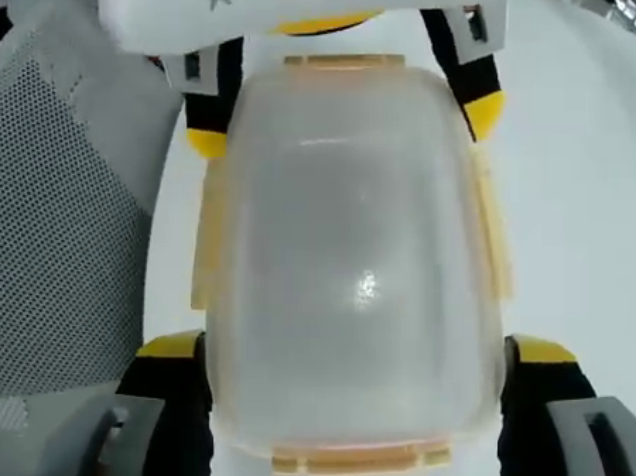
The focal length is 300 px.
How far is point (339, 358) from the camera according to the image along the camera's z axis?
106 millimetres

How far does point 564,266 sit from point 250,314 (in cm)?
20.3

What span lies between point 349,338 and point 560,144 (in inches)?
9.36

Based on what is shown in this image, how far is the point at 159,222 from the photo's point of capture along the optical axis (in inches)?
7.82

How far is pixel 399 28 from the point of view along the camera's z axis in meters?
0.235

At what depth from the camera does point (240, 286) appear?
0.372 feet

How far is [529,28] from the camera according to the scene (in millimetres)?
233

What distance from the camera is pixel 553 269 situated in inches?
6.28

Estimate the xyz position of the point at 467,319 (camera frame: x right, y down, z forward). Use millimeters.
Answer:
(59, 34, 107)

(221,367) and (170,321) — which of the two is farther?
(170,321)

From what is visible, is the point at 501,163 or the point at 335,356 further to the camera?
the point at 501,163

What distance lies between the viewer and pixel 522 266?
0.536ft

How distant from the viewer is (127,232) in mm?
209

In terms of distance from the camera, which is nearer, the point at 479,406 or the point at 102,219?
the point at 479,406

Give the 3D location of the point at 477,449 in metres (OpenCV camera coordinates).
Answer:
(0.093, 0.138, 0.134)

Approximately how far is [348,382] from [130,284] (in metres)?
0.196

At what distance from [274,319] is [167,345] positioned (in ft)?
0.138

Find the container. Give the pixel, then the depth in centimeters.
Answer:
(346,273), 11.2 centimeters
